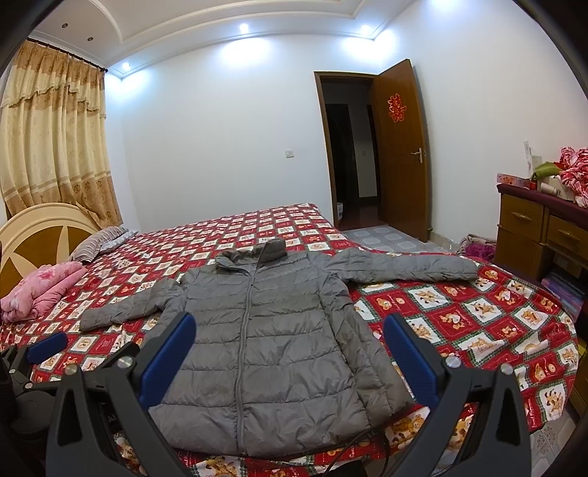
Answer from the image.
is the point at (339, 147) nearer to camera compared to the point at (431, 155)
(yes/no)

no

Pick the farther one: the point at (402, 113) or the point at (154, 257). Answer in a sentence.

Depth comparison of the point at (402, 113) and the point at (154, 257): the farther is the point at (402, 113).

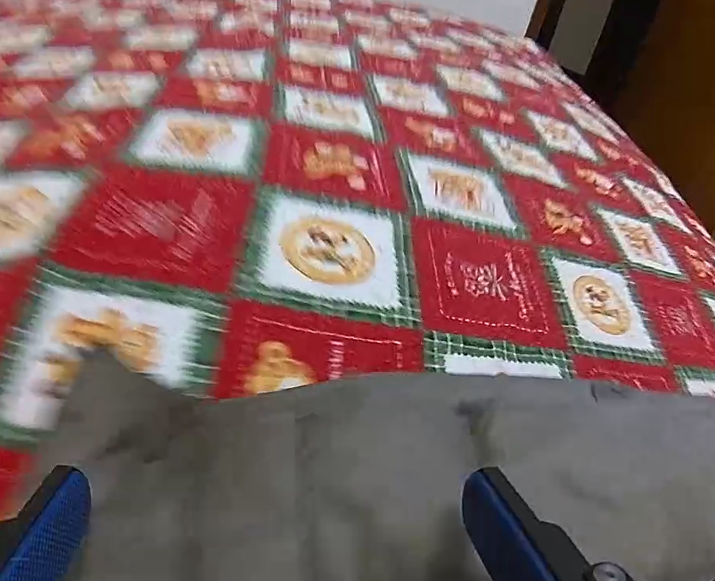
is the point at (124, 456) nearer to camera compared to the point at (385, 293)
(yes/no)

yes

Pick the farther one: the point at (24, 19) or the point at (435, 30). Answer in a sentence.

Depth comparison of the point at (24, 19) and the point at (435, 30): the farther is the point at (435, 30).

